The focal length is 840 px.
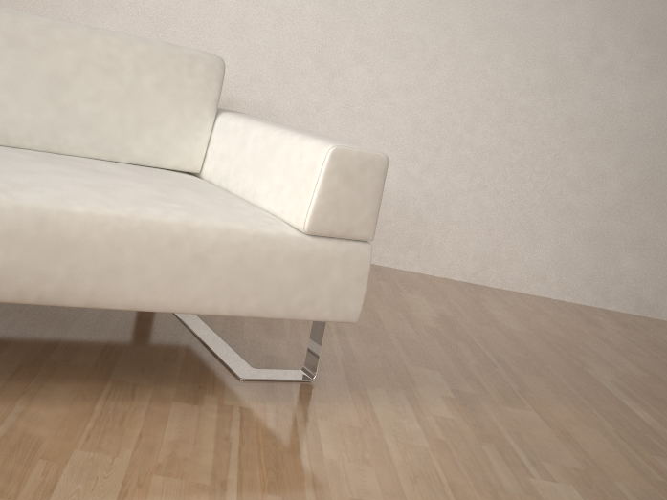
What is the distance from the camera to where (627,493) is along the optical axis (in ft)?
6.22

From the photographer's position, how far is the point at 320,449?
5.73 ft

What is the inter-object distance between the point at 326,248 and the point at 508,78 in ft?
6.84

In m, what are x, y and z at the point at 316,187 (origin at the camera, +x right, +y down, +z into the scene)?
(-0.04, -0.13, 1.83)

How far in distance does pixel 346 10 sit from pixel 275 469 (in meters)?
2.39

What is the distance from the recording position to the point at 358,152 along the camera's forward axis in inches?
72.8

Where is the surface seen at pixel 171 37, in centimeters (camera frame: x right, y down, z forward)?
(-69, -90, 349)

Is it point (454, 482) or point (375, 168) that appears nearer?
point (454, 482)

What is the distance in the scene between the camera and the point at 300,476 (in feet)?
5.30

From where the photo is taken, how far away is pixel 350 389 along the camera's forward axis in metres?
2.12

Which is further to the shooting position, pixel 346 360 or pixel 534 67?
pixel 534 67

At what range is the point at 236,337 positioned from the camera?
7.59ft

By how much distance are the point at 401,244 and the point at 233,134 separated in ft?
5.47

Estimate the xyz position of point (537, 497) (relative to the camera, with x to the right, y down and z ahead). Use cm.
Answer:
(39, 46, 177)

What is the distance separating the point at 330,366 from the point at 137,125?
2.64 feet

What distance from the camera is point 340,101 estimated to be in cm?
361

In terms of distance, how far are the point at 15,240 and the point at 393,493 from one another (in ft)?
2.69

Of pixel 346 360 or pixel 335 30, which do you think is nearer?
pixel 346 360

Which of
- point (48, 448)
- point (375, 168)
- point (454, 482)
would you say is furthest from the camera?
point (375, 168)

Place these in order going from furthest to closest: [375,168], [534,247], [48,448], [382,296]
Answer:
[534,247]
[382,296]
[375,168]
[48,448]

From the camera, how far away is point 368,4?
3.54m

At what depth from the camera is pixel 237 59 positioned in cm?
353

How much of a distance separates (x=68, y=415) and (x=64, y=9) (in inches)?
91.3
